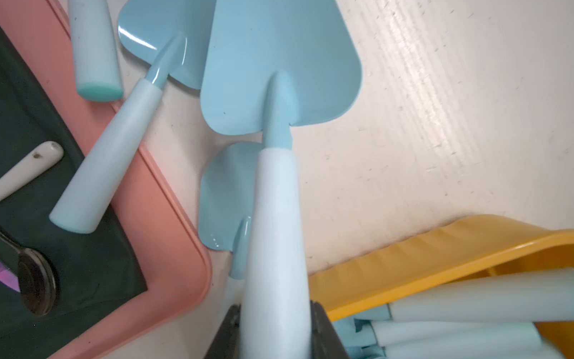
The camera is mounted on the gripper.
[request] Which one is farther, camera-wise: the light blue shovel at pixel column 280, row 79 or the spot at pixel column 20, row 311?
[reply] the spot at pixel column 20, row 311
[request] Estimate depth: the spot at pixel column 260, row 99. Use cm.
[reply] roughly 11.5 centimetres
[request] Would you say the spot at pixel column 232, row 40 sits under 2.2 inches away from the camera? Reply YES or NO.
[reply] NO
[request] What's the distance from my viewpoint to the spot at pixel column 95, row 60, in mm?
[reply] roughly 147 millimetres
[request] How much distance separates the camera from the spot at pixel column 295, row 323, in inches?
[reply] roughly 2.8 inches
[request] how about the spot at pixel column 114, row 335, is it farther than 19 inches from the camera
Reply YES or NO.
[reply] NO
